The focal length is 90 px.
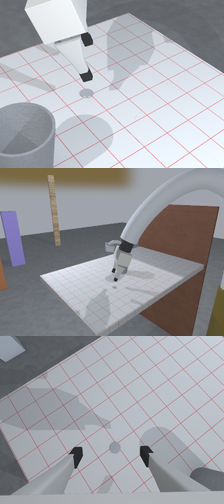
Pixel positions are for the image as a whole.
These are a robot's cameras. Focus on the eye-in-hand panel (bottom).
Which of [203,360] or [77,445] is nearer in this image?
[77,445]

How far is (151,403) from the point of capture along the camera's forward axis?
7.25 inches

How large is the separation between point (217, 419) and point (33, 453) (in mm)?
357

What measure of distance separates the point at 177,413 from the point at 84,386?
19.2cm

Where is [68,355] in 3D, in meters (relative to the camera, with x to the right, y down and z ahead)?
(-0.446, -0.660, 0.942)

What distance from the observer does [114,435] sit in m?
0.175

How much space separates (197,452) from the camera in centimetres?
16.9

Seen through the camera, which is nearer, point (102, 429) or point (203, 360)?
point (102, 429)

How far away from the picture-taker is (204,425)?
0.176 meters

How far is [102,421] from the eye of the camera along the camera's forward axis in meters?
0.179

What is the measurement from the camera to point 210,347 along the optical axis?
0.202 m

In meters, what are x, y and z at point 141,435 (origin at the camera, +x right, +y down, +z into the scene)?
(0.056, 0.030, 0.175)

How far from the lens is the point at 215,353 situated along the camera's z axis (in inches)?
7.86

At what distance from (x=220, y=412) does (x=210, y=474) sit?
12.3 cm

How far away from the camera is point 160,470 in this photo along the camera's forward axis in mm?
71

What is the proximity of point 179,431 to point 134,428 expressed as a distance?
0.087 metres

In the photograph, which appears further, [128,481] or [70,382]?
[70,382]
